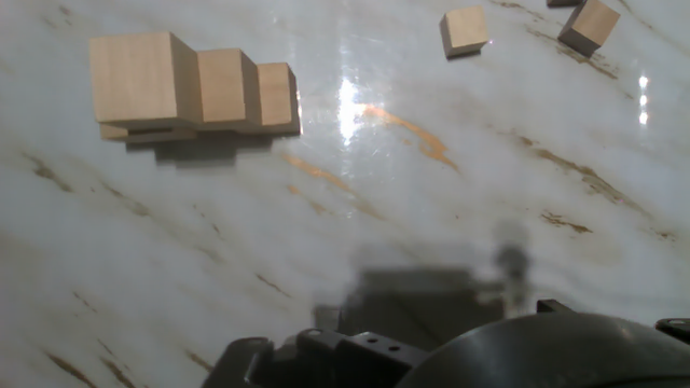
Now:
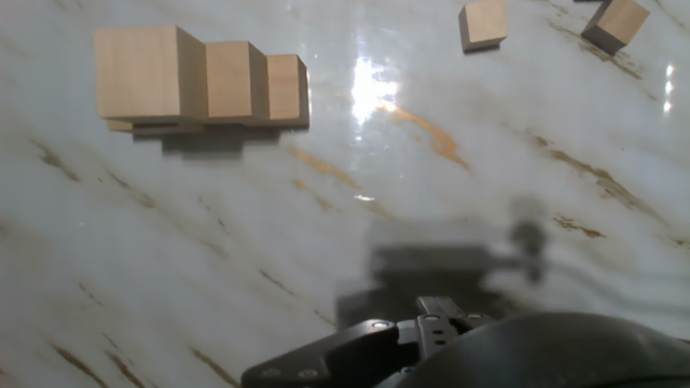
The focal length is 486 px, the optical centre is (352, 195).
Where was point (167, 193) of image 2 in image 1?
[161, 202]
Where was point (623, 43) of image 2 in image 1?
[598, 45]
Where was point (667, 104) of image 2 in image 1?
[643, 102]
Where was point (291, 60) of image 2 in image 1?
[281, 69]
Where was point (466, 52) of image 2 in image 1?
[449, 58]
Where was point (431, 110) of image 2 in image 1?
[418, 114]
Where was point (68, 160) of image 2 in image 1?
[62, 171]
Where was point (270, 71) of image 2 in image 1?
[261, 79]
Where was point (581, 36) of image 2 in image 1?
[558, 39]
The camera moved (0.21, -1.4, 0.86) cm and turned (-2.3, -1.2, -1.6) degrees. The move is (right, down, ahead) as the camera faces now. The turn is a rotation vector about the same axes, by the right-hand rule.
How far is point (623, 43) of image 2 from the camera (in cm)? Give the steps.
Same point in image 1: (598, 45)
Lens distortion: small
With the camera's turn undone = (598, 45) rotated by (2.3, 1.2, 1.6) degrees = (619, 29)
Parallax in y = 29 - 43 = -14 px
Pixels from centre = 29 - 195 = -166 px
Depth = (focal length * move down - pixels from centre * move ahead) / parallax = (486 * (-1.4) - (-166) * 0.86) / (-14) = (-680.4 - (-142.76)) / (-14) = -537.64 / (-14) = 38.4 cm
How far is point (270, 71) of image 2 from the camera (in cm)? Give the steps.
Same point in image 1: (261, 79)
Lens distortion: small
With the camera's turn undone = (261, 79) rotated by (2.3, 1.2, 1.6) degrees = (274, 56)
Parallax in y = 56 - 71 = -15 px
Pixels from centre = 56 - 195 = -139 px
Depth = (focal length * move down - pixels from centre * move ahead) / parallax = (486 * (-1.4) - (-139) * 0.86) / (-15) = (-680.4 - (-119.54)) / (-15) = -560.86 / (-15) = 37.4 cm
